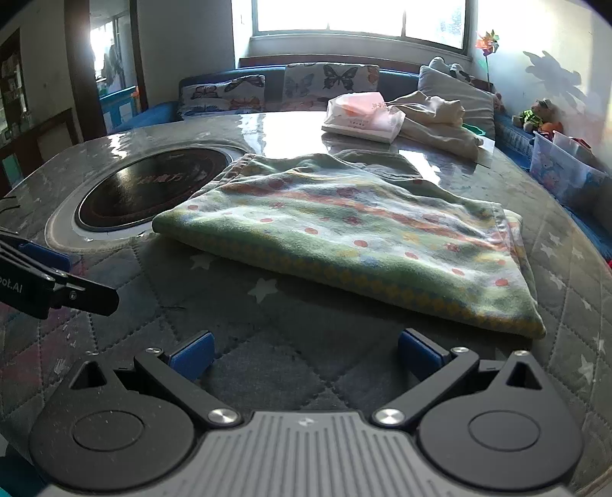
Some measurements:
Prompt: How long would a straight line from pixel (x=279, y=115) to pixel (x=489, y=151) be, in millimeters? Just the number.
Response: 443

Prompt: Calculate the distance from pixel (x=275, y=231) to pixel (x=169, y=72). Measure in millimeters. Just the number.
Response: 2288

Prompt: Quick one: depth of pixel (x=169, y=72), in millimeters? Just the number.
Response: 1636

